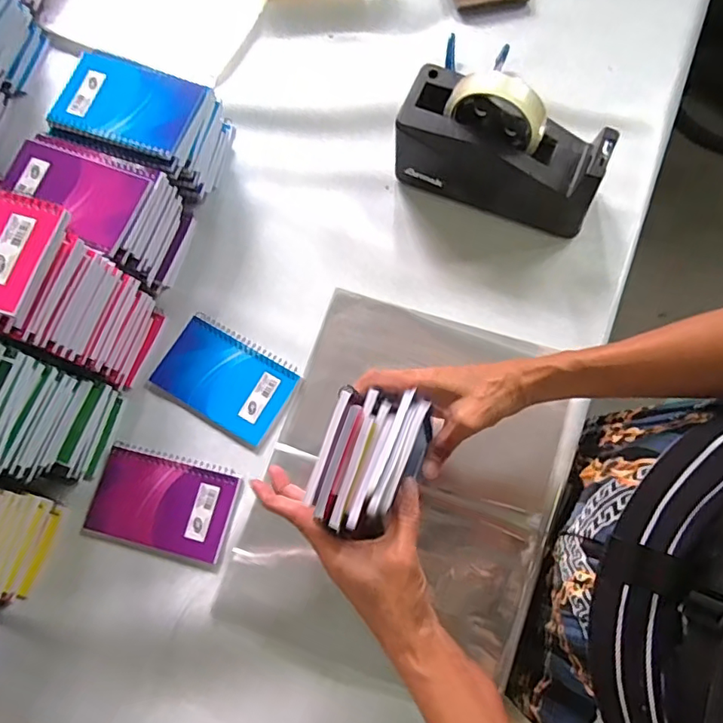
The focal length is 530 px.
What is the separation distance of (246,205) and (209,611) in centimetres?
41.7

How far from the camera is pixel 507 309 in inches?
21.19

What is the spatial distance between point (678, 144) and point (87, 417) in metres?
1.761

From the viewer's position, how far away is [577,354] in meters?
0.403

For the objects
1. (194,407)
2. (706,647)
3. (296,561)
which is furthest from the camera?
(194,407)

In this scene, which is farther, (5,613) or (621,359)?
(5,613)

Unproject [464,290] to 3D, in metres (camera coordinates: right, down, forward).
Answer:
(0.106, -0.073, 0.548)

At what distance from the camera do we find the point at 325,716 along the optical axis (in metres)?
0.454

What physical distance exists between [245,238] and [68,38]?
1.232 ft

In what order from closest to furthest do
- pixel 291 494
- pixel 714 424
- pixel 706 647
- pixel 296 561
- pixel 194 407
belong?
pixel 706 647 → pixel 714 424 → pixel 291 494 → pixel 296 561 → pixel 194 407

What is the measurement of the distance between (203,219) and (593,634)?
0.529 m

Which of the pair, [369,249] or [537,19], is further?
[537,19]

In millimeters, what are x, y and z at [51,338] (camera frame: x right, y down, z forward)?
(-246, -18, 424)

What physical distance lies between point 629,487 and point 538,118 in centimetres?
32.7

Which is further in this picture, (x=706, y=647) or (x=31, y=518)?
(x=31, y=518)

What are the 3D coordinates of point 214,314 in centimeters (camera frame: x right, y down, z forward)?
(-15.3, -4.9, 55.5)

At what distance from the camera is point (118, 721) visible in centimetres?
45.0

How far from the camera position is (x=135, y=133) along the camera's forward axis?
51.3 centimetres

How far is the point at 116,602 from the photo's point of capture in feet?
1.580

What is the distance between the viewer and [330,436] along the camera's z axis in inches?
14.45

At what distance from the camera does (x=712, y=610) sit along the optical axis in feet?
0.915

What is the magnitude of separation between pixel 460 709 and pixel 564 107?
0.598m

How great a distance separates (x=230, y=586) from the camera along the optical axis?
468mm
